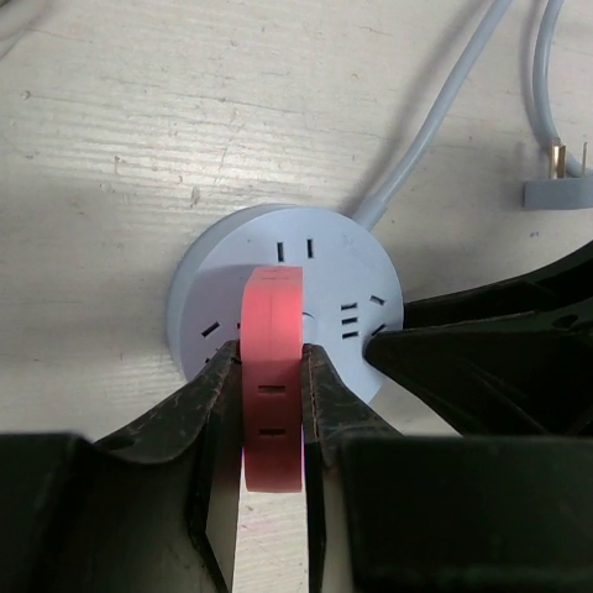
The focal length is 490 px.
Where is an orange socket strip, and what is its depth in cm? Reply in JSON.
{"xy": [271, 326], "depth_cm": 12.6}
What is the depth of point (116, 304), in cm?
19.9
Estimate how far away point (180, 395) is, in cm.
9.9
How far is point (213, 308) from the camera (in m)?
0.183
